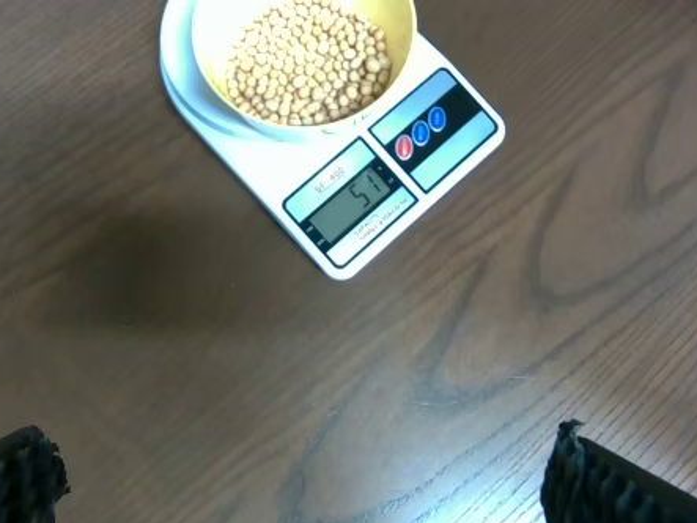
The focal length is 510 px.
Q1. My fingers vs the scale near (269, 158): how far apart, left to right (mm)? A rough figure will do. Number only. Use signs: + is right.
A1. -23

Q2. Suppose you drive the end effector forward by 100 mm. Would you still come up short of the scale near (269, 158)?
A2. yes

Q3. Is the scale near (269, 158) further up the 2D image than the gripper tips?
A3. yes

